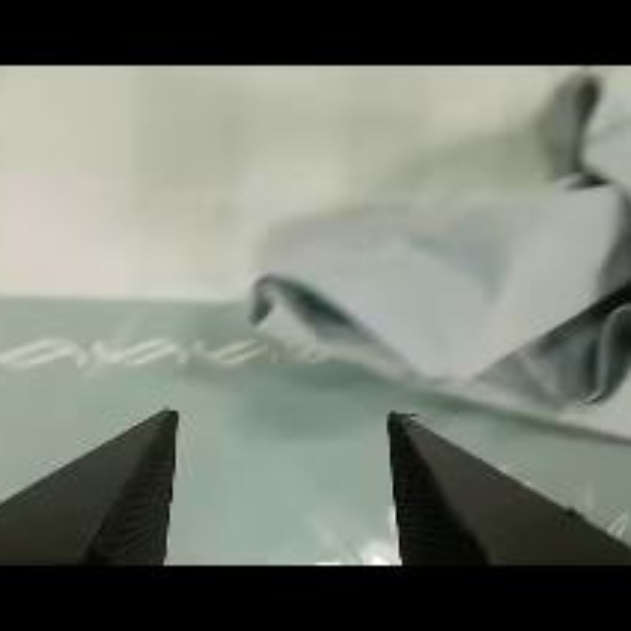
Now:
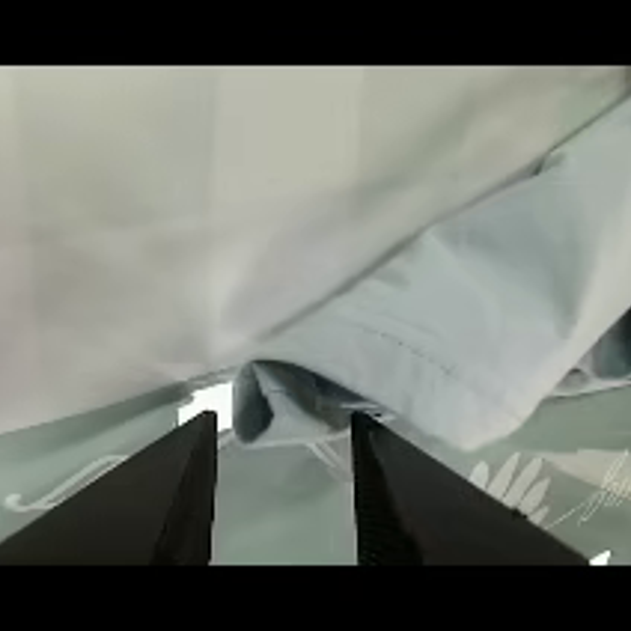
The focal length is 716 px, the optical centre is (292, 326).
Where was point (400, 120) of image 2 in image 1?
[344, 164]
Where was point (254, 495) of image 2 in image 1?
[234, 421]
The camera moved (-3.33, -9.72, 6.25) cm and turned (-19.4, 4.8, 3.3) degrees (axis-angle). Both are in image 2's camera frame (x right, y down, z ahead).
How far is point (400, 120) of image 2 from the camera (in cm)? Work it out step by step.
In image 1: (344, 164)
Lens distortion: small
Corrected for the turn = (344, 164) rotated by (19.4, -4.8, -3.3) degrees = (268, -125)
Parallax in y = -125 - 120 = -245 px
Pixels from centre = -125 - 326 = -451 px
Depth = (focal length * move down - pixels from centre * move ahead) / parallax = (716 * (-9.72) - (-451) * 6.25) / (-245) = (-6959.52 - (-2818.75)) / (-245) = -4140.77 / (-245) = 16.9 cm
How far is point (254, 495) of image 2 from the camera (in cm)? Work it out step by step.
In image 1: (234, 421)
Lens distortion: small
Corrected for the turn = (234, 421) rotated by (19.4, -4.8, -3.3) degrees = (170, 181)
Parallax in y = 181 - 495 = -314 px
Pixels from centre = 181 - 326 = -145 px
Depth = (focal length * move down - pixels from centre * move ahead) / parallax = (716 * (-9.72) - (-145) * 6.25) / (-314) = (-6959.52 - (-906.25)) / (-314) = -6053.27 / (-314) = 19.3 cm
